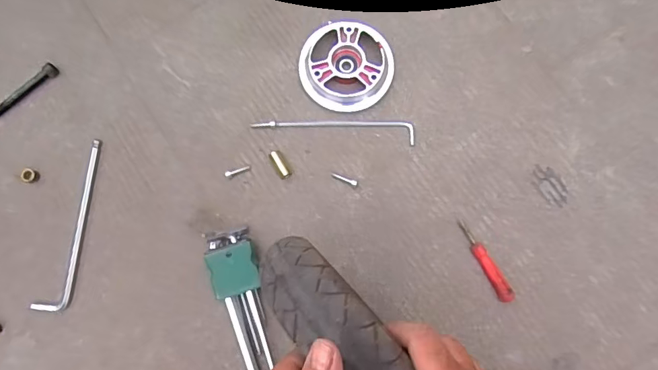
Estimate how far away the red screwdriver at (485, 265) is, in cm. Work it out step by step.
Edge pixels: (461, 221), (510, 302)
Real size parallel to the image plane ≈ 9.7 cm
Apparent size = sqrt((510 - 461)^2 + (302 - 221)^2) = 95 px
Focal length ≈ 440 px
Distance = focal length * real size / apparent size = 440 * 9.7 / 95 = 44.9 cm
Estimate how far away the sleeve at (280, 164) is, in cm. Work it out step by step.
Edge pixels: (272, 150), (287, 178)
Real size parallel to the image plane ≈ 3.4 cm
Apparent size = sqrt((287 - 272)^2 + (178 - 150)^2) = 32 px
Distance = focal length * real size / apparent size = 440 * 3.4 / 32 = 46.8 cm
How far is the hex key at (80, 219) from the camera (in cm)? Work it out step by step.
Edge pixels: (102, 142), (36, 311)
Real size parallel to the image plane ≈ 19.4 cm
Apparent size = sqrt((102 - 36)^2 + (311 - 142)^2) = 181 px
Distance = focal length * real size / apparent size = 440 * 19.4 / 181 = 47.2 cm
